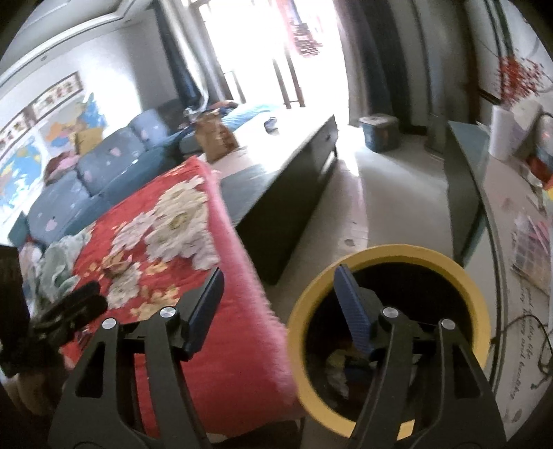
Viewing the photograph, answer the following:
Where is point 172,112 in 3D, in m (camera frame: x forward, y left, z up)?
(2.549, 1.513, 1.549)

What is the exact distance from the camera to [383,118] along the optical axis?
55.45 inches

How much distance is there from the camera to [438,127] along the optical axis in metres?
1.13

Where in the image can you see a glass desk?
(484,193)

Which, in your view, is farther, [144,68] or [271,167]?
[144,68]

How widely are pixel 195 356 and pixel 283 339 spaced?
103 mm

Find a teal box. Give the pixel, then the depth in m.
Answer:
(378, 133), 1.388 m

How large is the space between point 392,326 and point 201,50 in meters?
3.10

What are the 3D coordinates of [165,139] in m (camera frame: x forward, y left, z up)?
(2.379, 1.455, 1.053)

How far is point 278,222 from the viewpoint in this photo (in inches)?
32.06

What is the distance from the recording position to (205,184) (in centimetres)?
49.0

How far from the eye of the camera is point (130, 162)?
2.18 metres

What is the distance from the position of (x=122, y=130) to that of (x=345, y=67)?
2787 mm

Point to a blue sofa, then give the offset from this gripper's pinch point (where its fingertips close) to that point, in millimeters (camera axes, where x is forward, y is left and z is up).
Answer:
[97, 166], offset (1715, 2187, 683)

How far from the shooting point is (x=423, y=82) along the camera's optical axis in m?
1.15

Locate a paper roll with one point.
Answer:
[501, 135]

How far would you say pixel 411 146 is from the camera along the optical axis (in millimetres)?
1430

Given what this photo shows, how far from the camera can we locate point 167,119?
2517 millimetres

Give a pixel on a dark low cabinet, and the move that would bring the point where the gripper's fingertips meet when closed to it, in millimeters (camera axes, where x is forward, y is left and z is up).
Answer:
(283, 193), offset (684, -26, 134)

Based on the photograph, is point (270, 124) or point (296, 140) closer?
point (296, 140)

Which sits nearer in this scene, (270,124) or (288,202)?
(288,202)

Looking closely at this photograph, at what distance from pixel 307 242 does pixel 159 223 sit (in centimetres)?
75.8
